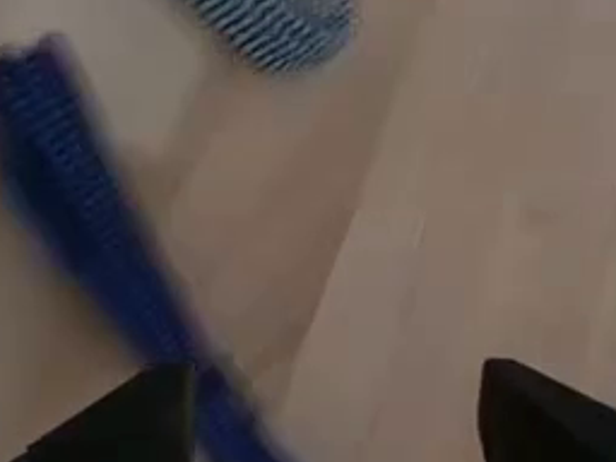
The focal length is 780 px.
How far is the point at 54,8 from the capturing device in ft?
0.529

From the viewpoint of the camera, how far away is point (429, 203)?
21.8 cm

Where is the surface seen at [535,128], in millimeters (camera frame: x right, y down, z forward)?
(69, -31, 242)

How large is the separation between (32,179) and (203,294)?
0.049m

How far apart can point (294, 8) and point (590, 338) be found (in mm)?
150

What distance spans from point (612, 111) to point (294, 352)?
142 millimetres

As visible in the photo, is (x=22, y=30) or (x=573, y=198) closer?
(x=22, y=30)

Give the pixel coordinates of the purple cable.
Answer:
(152, 316)

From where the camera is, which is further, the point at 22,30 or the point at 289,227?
the point at 289,227

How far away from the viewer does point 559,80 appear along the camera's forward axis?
0.812 ft

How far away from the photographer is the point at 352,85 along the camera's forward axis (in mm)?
203

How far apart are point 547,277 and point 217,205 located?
116 millimetres

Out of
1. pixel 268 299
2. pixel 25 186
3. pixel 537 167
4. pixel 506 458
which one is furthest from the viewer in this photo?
pixel 537 167

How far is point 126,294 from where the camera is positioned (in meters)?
0.160

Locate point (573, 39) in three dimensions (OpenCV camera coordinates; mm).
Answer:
(83, -60, 251)

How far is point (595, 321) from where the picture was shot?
259mm

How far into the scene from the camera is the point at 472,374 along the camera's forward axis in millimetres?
228

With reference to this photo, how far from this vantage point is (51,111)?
15.5cm
